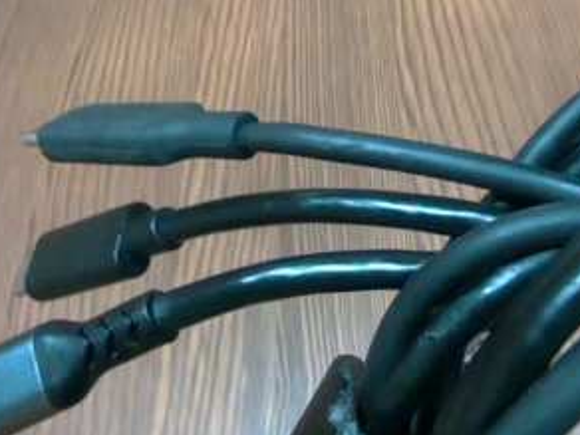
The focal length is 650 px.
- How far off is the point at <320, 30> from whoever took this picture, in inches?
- 20.3 in
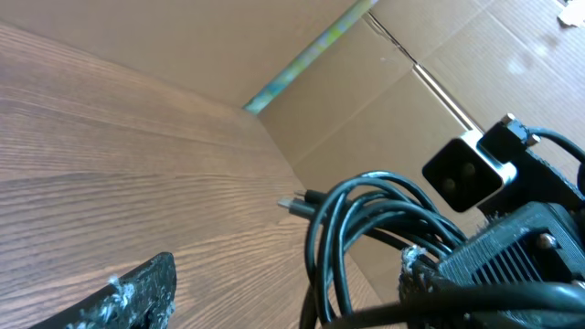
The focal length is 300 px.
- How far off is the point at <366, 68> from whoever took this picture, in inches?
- 32.1 in
